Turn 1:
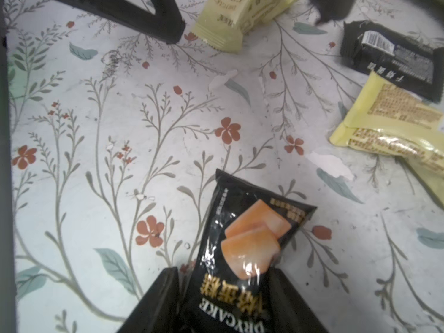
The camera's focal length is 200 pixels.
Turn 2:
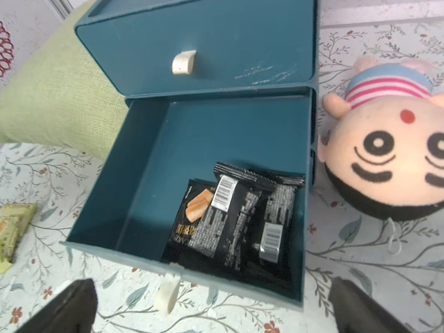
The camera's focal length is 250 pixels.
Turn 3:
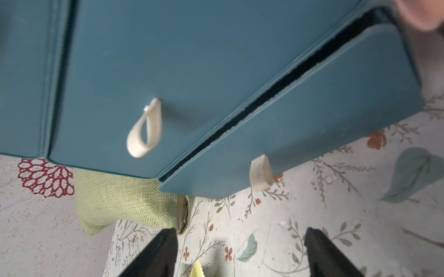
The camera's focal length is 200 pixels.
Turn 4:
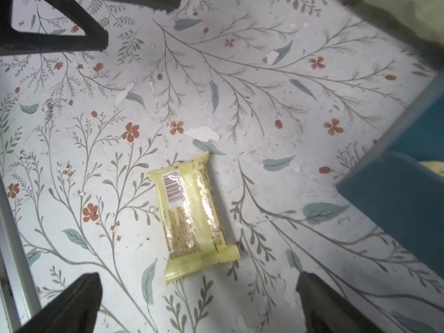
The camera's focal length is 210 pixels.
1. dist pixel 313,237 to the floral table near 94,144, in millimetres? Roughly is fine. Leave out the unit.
207
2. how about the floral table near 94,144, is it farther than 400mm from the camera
No
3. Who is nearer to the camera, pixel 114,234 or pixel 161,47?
pixel 114,234
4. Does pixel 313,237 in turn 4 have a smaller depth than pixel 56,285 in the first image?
No
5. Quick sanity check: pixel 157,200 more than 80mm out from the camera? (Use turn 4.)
Yes
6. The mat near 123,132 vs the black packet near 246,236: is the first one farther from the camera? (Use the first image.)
Yes
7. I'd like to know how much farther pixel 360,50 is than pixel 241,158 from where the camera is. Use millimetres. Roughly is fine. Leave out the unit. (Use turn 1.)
27
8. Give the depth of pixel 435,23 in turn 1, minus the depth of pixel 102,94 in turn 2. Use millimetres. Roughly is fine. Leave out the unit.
-136
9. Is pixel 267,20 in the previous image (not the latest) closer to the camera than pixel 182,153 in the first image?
Yes
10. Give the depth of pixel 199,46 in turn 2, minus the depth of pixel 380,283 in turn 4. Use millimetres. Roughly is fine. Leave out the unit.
37
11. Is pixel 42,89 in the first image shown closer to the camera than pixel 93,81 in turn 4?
Yes
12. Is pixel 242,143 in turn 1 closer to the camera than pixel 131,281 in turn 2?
Yes
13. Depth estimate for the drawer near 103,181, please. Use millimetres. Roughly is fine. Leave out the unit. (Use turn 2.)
235
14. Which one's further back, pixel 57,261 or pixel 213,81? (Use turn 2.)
pixel 57,261
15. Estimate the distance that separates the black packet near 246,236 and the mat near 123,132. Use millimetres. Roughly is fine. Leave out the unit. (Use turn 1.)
104
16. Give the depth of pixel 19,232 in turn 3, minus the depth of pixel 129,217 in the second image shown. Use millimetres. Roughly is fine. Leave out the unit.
268
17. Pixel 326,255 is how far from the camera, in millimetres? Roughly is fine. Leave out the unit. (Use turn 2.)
272
